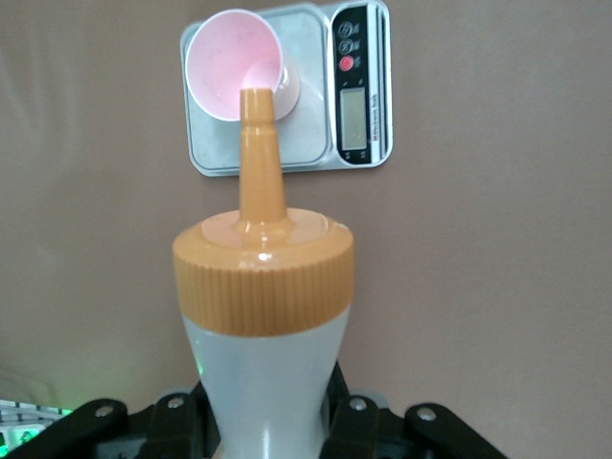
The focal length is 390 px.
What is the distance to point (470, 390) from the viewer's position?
38.9cm

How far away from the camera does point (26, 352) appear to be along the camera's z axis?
54.9 cm

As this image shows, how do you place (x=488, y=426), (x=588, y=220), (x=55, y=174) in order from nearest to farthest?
(x=588, y=220) < (x=488, y=426) < (x=55, y=174)

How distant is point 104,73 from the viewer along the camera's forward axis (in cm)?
45.3

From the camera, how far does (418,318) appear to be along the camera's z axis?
0.394 meters

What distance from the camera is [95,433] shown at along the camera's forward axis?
0.332 feet

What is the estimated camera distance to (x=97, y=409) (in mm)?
110

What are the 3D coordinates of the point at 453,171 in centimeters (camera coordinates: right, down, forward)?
(14.0, -5.5, 36.7)

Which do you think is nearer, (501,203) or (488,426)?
(501,203)

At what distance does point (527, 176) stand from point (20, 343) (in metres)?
0.675

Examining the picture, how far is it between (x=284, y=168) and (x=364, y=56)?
12.6cm

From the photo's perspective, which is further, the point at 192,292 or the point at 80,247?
the point at 80,247

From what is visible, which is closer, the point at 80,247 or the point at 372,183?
the point at 372,183

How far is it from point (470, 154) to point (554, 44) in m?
0.111

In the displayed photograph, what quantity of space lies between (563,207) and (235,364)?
0.358m

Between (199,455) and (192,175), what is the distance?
376mm

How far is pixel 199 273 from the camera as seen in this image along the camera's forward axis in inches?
3.49

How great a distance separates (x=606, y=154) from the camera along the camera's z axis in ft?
1.089

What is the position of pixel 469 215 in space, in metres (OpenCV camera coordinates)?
(0.156, -0.013, 0.368)

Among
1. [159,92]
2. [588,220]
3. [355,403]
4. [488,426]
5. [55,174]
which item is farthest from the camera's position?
[55,174]

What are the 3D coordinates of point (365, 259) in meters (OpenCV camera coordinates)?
(0.061, 0.031, 0.401)

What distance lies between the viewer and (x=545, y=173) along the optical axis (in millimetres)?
347

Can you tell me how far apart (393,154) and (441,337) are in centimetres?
19.1
